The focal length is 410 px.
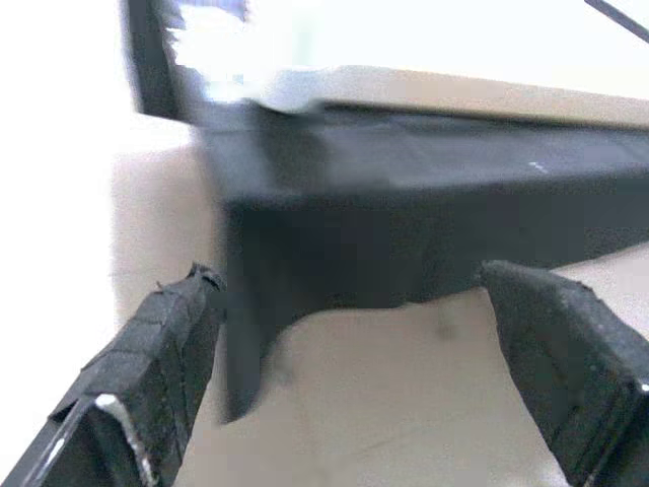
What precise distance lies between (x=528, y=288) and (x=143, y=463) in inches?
3.06

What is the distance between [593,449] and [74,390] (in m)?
0.08

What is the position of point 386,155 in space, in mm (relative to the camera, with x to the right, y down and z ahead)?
(38, -57, 268)

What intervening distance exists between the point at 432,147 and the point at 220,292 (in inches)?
9.06

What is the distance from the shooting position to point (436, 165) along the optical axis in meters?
0.28

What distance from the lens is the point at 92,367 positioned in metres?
0.06

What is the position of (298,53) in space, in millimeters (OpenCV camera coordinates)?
(-18, -113, 245)

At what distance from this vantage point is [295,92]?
260mm

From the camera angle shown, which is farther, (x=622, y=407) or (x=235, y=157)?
(x=235, y=157)

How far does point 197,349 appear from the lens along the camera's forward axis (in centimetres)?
8.2

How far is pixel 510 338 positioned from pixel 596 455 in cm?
2.8

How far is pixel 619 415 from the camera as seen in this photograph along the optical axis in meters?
0.06

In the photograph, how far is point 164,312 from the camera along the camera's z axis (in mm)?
75

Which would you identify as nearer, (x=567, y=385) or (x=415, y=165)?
(x=567, y=385)

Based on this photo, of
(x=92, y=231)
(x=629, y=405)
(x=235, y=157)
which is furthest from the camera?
(x=92, y=231)

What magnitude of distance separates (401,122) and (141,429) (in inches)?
10.69

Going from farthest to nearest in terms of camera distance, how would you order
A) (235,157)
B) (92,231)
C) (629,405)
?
1. (92,231)
2. (235,157)
3. (629,405)

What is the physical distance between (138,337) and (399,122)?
262mm

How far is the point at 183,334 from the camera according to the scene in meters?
0.08

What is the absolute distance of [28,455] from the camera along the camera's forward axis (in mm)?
52

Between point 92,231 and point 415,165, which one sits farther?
point 92,231

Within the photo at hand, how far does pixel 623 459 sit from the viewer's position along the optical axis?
6.2cm

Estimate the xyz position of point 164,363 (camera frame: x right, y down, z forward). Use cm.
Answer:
(-2.7, 2.0, 6.9)
